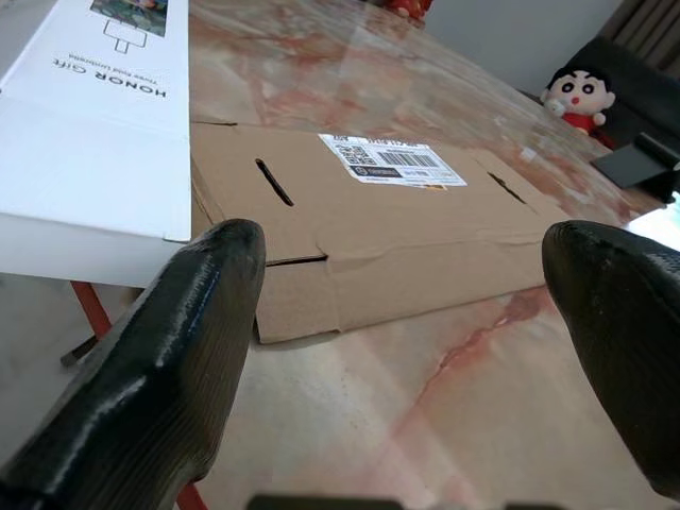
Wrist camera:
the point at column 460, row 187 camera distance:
28.0 centimetres
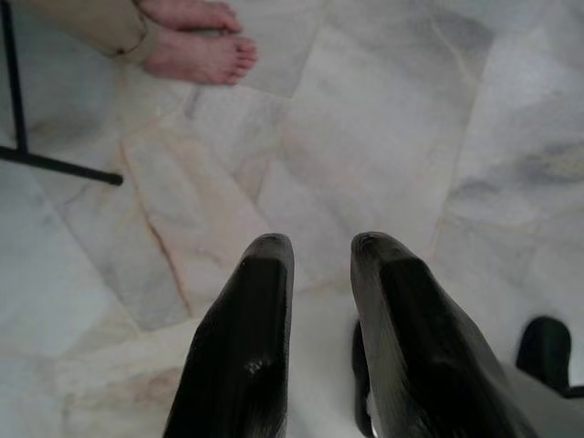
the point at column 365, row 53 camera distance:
72.3 centimetres
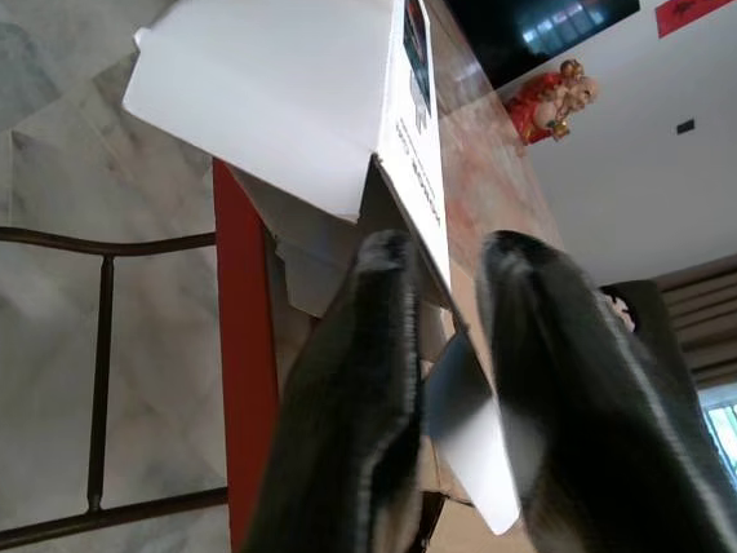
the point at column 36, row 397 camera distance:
81.6 centimetres
